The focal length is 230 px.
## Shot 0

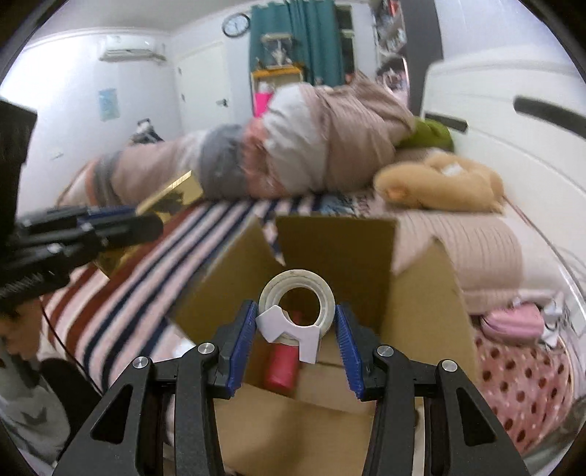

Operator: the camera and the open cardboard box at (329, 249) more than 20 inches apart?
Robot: no
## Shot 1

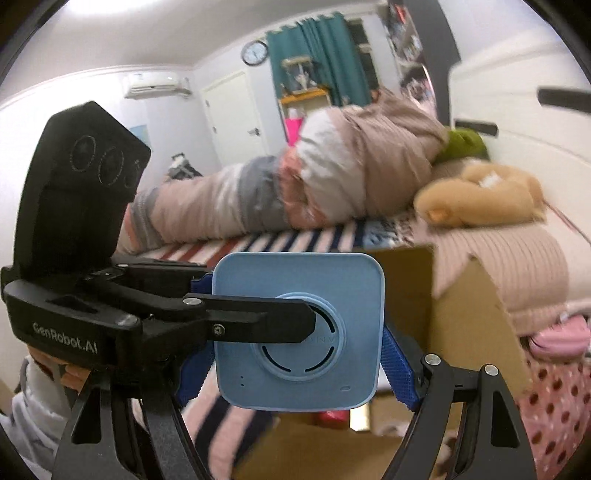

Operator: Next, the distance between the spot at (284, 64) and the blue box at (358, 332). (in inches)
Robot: around 118.7 inches
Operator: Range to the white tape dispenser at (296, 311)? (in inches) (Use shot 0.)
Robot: around 12.6 inches
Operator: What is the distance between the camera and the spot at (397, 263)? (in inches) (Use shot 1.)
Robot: around 8.0 inches
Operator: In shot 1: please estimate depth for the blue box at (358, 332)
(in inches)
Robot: around 3.7 inches
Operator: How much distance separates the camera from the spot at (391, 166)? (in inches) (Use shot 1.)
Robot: around 20.6 inches
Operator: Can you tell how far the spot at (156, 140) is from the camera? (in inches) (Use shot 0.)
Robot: around 80.4 inches
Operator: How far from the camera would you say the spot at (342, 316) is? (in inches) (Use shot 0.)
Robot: around 4.0 inches
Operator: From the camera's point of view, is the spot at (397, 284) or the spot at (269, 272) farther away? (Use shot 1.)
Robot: the spot at (397, 284)
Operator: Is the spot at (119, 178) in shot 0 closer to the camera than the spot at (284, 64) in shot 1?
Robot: yes
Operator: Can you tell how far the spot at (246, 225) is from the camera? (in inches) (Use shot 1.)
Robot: around 28.9 inches
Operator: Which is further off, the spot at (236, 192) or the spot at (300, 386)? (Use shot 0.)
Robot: the spot at (236, 192)
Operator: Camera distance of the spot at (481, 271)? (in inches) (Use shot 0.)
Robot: around 9.7 inches
